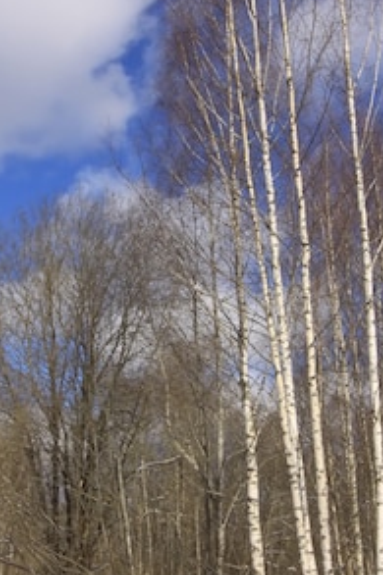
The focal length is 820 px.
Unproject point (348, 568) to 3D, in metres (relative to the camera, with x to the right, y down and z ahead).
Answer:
(3.61, 6.46, 18.91)

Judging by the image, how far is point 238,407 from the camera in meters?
12.3

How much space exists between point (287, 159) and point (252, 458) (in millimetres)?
3953

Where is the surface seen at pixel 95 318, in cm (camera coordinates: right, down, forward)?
(-178, 58, 1515)

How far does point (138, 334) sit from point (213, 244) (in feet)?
10.9

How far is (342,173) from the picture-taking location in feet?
40.7

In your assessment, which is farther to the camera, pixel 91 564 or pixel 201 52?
pixel 91 564

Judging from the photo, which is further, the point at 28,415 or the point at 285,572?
the point at 285,572

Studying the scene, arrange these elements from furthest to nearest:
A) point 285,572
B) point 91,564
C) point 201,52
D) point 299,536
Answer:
point 285,572
point 91,564
point 201,52
point 299,536

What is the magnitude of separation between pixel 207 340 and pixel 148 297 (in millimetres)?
2734

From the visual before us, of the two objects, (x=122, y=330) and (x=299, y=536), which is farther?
(x=122, y=330)

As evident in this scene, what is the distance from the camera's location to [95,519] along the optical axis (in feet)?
45.2

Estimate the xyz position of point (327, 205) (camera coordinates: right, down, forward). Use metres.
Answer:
(1.89, -1.15, 11.55)

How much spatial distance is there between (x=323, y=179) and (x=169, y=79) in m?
2.68

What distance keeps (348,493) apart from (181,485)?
634cm

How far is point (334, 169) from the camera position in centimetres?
1241

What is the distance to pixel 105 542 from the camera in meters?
12.6

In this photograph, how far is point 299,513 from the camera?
9.08 m

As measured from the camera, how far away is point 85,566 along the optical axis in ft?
44.9

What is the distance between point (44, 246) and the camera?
15.6 metres

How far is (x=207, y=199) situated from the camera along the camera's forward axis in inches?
475

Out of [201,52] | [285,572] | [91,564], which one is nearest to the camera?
[201,52]

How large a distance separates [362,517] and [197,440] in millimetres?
10844
